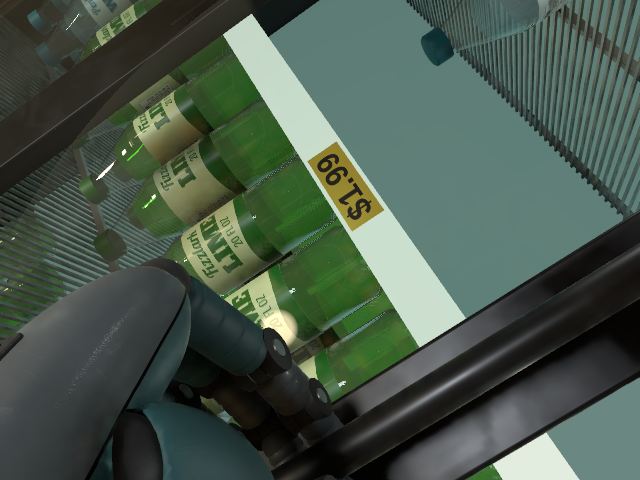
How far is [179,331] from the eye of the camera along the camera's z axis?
11.9cm

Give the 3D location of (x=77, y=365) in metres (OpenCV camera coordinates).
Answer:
(-0.043, 0.022, 0.091)

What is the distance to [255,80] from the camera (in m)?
0.43

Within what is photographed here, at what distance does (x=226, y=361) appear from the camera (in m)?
0.15

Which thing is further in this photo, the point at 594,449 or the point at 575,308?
the point at 594,449

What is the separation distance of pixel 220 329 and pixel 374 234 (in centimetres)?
20.4

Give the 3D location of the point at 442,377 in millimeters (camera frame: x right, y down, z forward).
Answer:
(39, 44, 163)

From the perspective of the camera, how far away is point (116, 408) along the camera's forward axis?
0.296ft

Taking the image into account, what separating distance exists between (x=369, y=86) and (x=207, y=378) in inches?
40.50

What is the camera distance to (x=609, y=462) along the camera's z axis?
0.73 meters

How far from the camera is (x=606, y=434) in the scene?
0.74 metres

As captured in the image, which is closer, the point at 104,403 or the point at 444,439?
the point at 104,403

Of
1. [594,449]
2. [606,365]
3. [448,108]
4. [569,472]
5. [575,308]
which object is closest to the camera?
[575,308]

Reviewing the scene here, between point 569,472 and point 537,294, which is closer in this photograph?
point 537,294

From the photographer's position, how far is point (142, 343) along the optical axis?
0.10m

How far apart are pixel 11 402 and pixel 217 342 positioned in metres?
0.07

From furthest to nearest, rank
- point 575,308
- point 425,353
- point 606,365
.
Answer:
1. point 425,353
2. point 606,365
3. point 575,308

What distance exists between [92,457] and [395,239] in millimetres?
269

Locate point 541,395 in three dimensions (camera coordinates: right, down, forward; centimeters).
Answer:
(8.2, 5.7, 18.9)

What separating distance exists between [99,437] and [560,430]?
2.704 ft

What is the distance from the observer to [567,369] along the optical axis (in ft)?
0.62

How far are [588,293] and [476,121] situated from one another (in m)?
0.90

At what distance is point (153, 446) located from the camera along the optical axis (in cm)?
9.1
